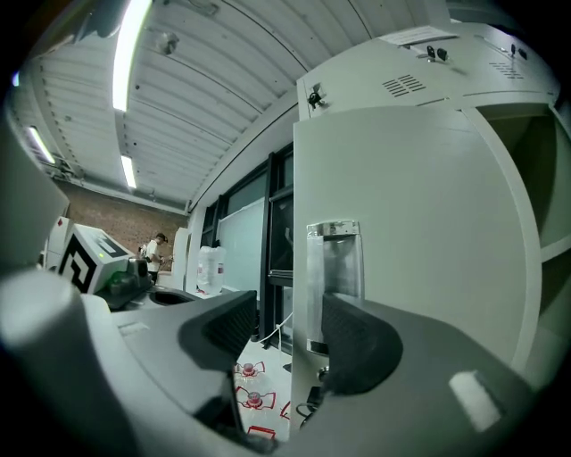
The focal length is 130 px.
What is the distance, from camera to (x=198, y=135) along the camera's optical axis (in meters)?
1.552

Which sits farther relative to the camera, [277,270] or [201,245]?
[201,245]

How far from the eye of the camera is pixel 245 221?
1926mm

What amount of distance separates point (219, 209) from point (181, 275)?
6.290ft

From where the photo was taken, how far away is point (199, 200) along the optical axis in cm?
309.1

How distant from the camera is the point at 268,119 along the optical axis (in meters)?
1.334

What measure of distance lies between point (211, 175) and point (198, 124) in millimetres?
1188

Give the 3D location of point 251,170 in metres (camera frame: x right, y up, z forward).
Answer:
(-0.616, 0.917, 2.102)

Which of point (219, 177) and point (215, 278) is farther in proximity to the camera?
point (219, 177)

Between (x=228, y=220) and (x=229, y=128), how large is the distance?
1.534 metres

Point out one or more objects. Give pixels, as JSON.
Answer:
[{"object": "handle", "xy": [335, 263]}]

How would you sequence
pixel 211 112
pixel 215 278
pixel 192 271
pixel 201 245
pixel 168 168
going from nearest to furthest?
pixel 215 278, pixel 211 112, pixel 168 168, pixel 192 271, pixel 201 245

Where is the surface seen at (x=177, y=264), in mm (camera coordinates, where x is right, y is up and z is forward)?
(-2728, -950, 2685)

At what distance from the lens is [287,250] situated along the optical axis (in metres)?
1.299

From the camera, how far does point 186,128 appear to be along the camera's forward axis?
4.563 ft

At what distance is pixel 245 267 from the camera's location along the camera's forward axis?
5.474 ft

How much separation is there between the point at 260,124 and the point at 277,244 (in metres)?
1.459

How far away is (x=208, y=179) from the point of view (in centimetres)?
255.4
